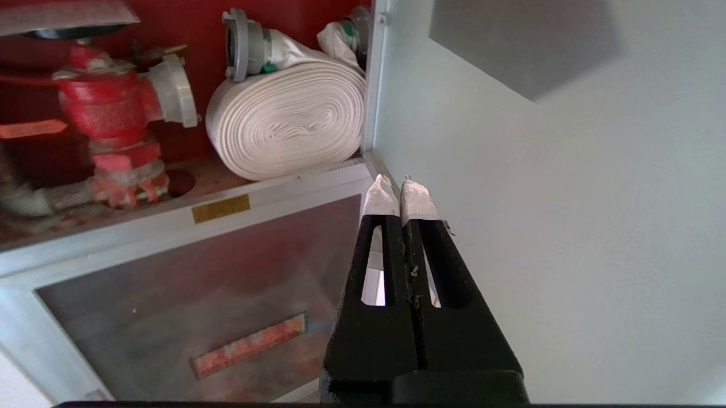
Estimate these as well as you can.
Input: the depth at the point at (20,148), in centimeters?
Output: 53.0 cm
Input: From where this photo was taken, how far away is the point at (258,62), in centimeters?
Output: 57.1 cm
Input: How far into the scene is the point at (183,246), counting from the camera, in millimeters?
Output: 619 mm
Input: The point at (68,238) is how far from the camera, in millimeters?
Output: 518 mm
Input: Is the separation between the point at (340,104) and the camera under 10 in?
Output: no
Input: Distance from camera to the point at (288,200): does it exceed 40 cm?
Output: yes
